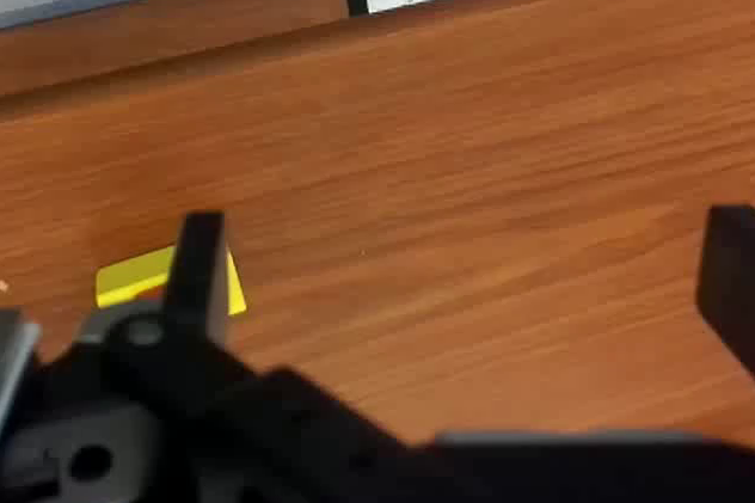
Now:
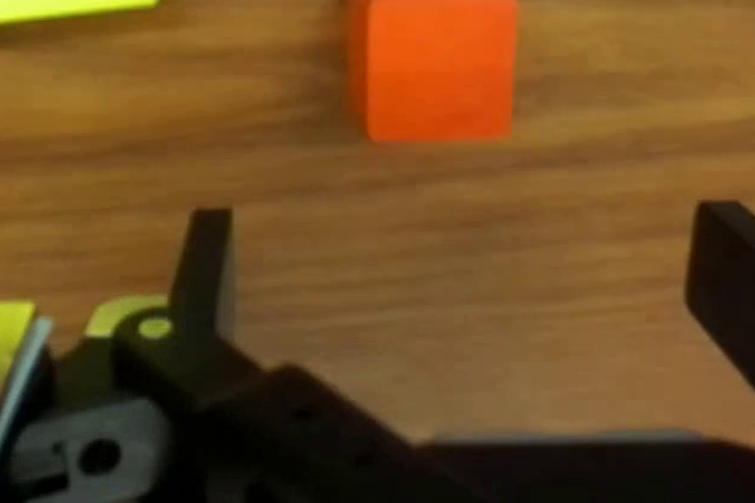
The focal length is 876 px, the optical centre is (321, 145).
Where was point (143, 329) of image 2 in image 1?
on the gripper
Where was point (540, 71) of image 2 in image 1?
[422, 281]
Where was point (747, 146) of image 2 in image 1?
[526, 292]
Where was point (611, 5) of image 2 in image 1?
[449, 246]
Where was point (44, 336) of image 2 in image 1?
on the gripper
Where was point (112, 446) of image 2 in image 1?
on the gripper
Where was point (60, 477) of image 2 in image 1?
on the gripper
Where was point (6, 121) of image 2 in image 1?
hidden
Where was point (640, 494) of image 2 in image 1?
on the gripper
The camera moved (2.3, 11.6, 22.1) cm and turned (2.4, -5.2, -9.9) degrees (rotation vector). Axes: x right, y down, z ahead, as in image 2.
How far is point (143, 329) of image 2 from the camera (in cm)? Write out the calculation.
Match in image 1: it moves with the camera, so can't triangulate
Estimated depth ~ 11.3 cm
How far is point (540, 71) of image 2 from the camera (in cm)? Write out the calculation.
Match in image 1: (422, 281)
Lens distortion: small
With the camera's turn undone = (422, 281) rotated by (-2.4, 5.2, 9.9) degrees = (476, 343)
Disparity in y = 343 - 71 = 272 px
Pixels from centre = 343 - 145 = 198 px
Depth = (focal length * move down - pixels from centre * move ahead) / disparity = (876 * 11.6 - 198 * 22.1) / 272 = (10161.6 - 4375.8) / 272 = 5785.8 / 272 = 21.3 cm
